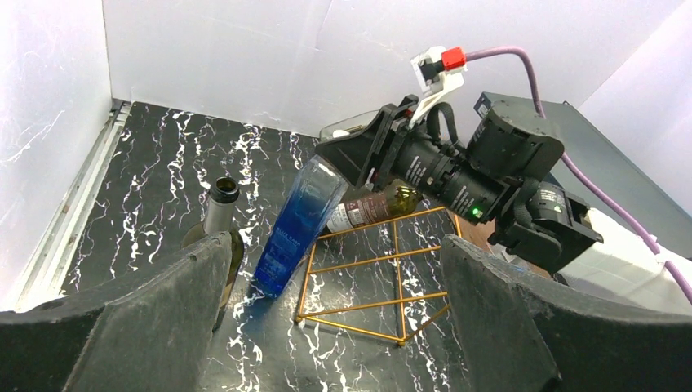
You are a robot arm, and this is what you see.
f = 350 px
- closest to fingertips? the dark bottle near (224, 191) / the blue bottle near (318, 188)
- the dark bottle
